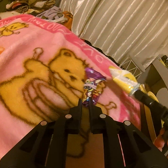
Say the depth of the purple wrapper seen at (92,82). [cm] Round it. Use a full sentence.
The depth of the purple wrapper seen at (92,82) is 14 cm.
Would you say the spot at pixel (90,87) sits under 6 cm away from the camera? True or false?
false
Let me check the distance from the purple wrapper seen at (92,82) to the spot at pixel (119,48). [cm] Round it. Use a full sentence.
Going straight from the purple wrapper seen at (92,82) to the spot at pixel (119,48) covers 127 cm.
